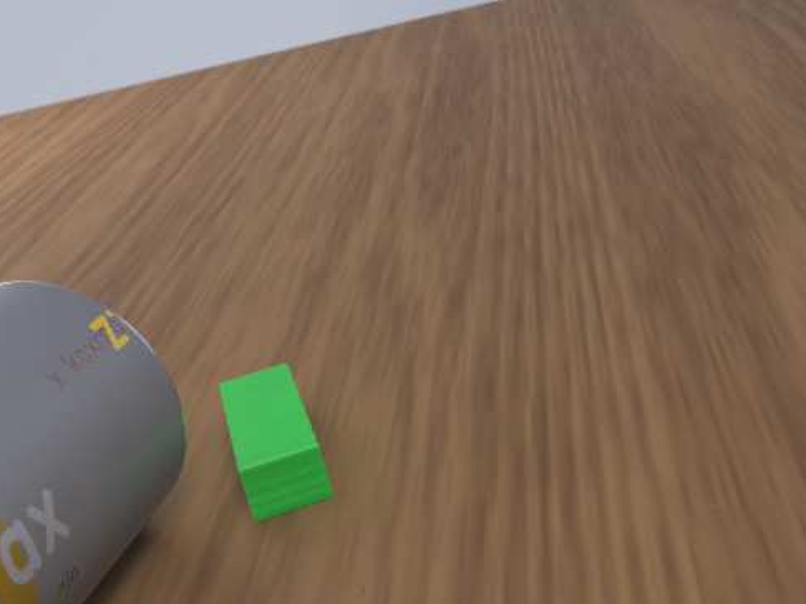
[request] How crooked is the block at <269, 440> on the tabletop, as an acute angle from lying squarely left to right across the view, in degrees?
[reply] 77
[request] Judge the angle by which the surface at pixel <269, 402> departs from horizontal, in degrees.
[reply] 0
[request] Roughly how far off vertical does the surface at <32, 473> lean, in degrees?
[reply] 22
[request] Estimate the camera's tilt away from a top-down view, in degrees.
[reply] 69
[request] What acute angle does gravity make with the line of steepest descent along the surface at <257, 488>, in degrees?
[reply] 0
